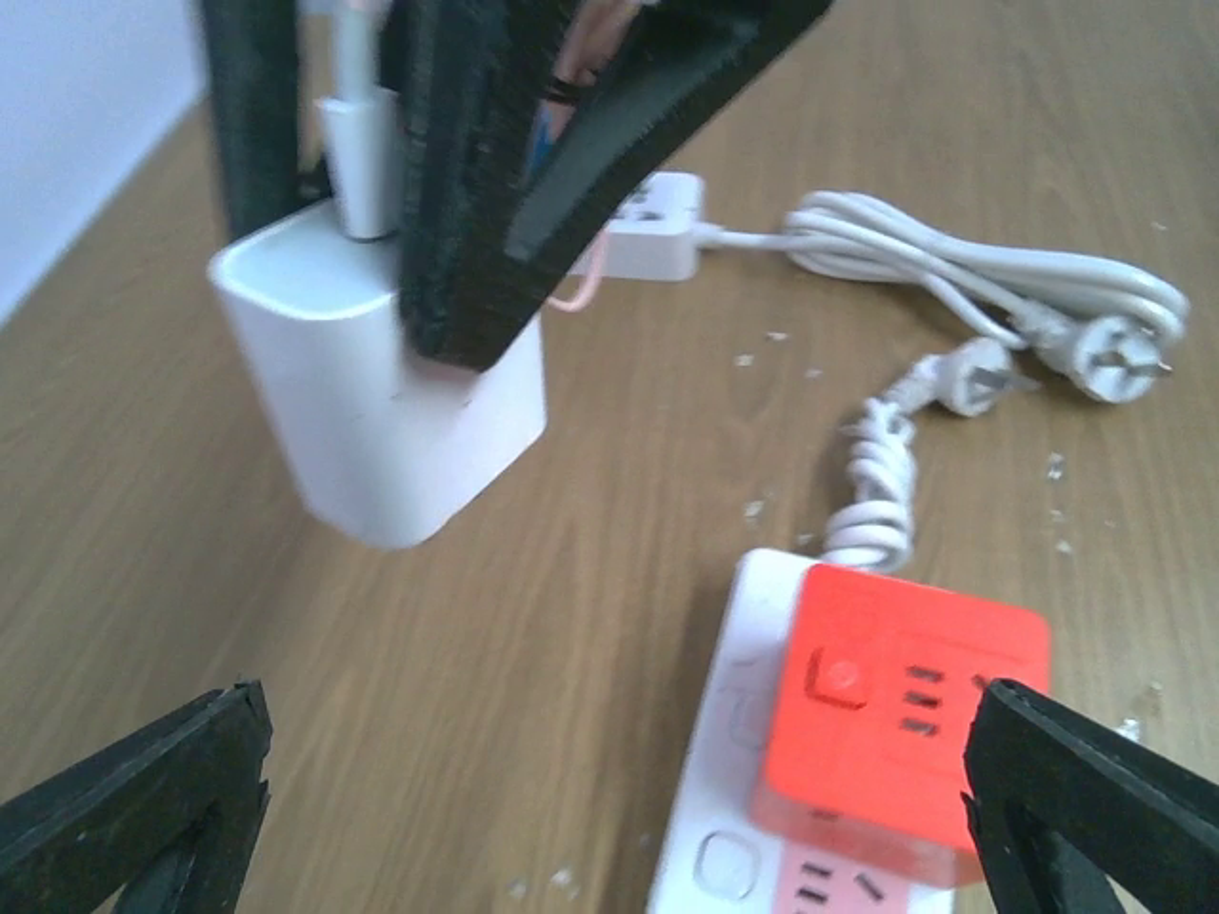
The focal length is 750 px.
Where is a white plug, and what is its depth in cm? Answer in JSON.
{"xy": [1111, 357], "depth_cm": 29.8}
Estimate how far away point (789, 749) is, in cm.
16.9
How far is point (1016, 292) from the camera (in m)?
0.32
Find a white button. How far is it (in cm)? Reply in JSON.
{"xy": [726, 871], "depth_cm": 20.9}
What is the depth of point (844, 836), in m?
0.18
